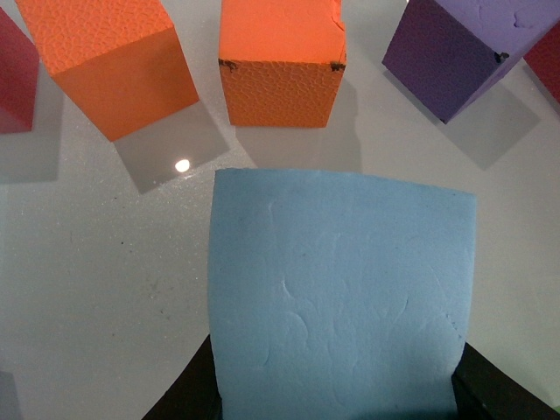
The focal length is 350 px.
**Question:** What's farther from the viewpoint: the spot at column 332, row 231 or the spot at column 269, row 21?
**Answer:** the spot at column 269, row 21

**Question:** What's farther from the viewpoint: the spot at column 252, row 43 or the spot at column 192, row 321?
**Answer:** the spot at column 192, row 321

**Question:** What's farther from the viewpoint: the spot at column 282, row 173 or the spot at column 126, row 395?
**Answer:** the spot at column 126, row 395

**Question:** Need depth of the spot at column 101, row 215 from the camera. (Unit: cm)
**Answer:** 20.1 centimetres

**Question:** Now find how far the spot at column 101, row 215 is from the spot at column 282, row 173. (Unit: cm)
**Answer:** 16.4 centimetres

**Question:** So how far is the spot at column 332, row 231 from the spot at column 192, row 321 in cm?
**Answer:** 14.1 centimetres

**Question:** How far is the spot at column 126, row 395 to the spot at column 269, row 21 in cm?
**Answer:** 19.8 centimetres

